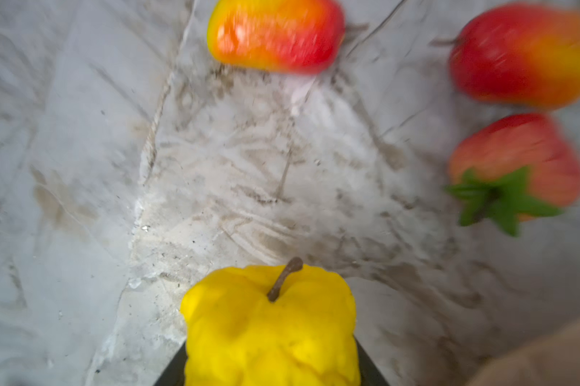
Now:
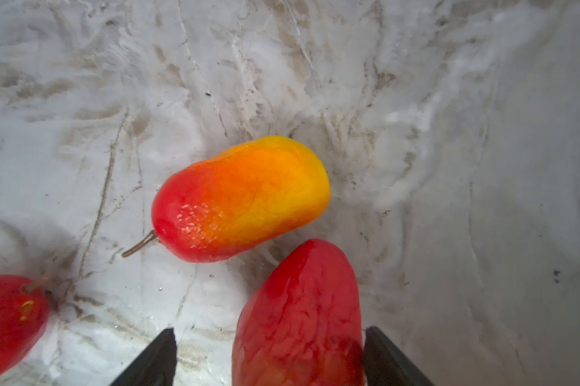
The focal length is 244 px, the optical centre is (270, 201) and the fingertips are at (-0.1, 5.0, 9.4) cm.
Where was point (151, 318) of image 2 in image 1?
[381, 116]
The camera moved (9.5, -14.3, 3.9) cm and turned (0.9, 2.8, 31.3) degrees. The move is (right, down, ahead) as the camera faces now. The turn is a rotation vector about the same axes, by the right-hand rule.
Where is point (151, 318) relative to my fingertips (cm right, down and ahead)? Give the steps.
Match in image 1: (381, 116)
Lens distortion: small
With the camera's turn undone = (381, 116) rotated by (-0.9, -2.8, -31.3) degrees = (309, 80)
Shift in y = 80 − 318 = -238 px
Pixels from centre = 80 − 201 = -121 px
Depth = (focal length × move down − pixels from centre × move ahead) / shift = (244 × (-14.3) − (-121) × 3.9) / (-238) = (-3489.2 − (-471.9)) / (-238) = -3017.3 / (-238) = 12.7 cm
Right of the camera ≈ -6.2 cm
Down from the camera ≈ 5.7 cm
Offset = (right, down, depth) − fingertips = (-6.2, 5.7, 12.7) − (-0.1, 5.0, 9.4) = (-6.1, 0.7, 3.3) cm
Between the fingers? no
